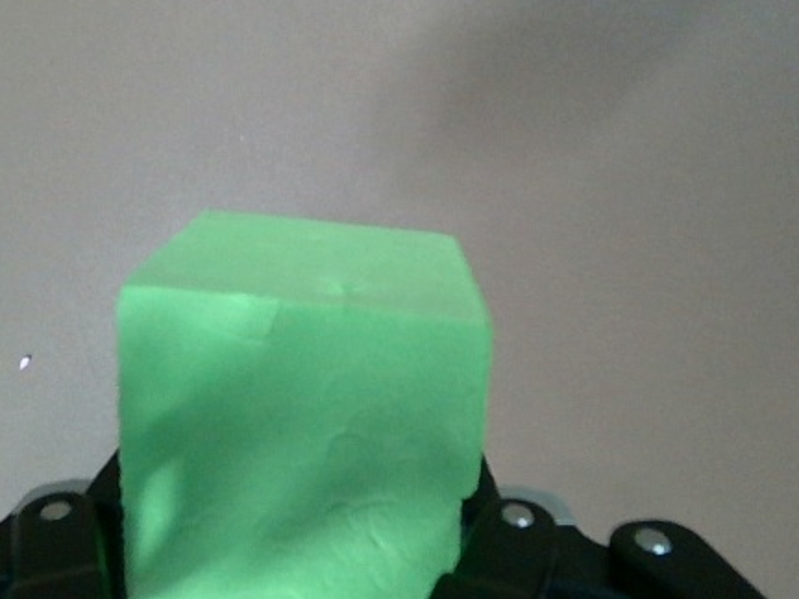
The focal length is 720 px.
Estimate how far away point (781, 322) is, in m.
0.327
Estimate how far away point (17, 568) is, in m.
0.096
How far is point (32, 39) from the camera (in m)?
0.338
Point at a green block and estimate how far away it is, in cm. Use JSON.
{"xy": [306, 359], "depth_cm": 11.5}
